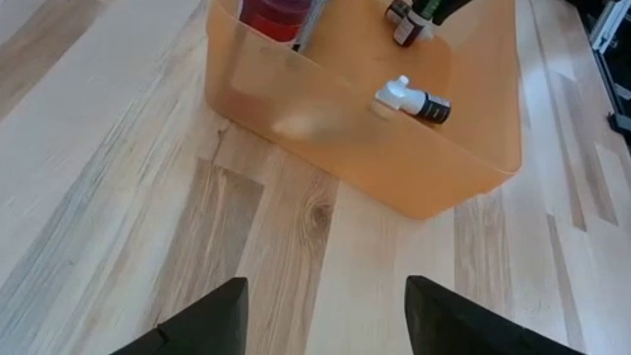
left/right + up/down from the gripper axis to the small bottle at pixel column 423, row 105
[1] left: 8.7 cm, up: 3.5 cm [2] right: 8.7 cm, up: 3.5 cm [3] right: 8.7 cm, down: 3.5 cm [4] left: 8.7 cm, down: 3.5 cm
[2] right: 8.7 cm, up: 3.5 cm
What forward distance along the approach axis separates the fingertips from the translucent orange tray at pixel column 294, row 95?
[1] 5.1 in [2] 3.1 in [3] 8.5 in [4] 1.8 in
[1] 5.1 in
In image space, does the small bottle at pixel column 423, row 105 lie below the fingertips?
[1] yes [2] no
[2] no
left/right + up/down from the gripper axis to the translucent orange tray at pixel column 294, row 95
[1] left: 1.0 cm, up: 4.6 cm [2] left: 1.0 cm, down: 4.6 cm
[1] left: 1.0 cm, up: 4.6 cm
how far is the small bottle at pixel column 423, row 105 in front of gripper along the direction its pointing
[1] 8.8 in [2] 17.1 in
[1] 8.8 in
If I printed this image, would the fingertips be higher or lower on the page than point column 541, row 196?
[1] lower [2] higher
[1] lower
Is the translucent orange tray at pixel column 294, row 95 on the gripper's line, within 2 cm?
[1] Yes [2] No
[2] No
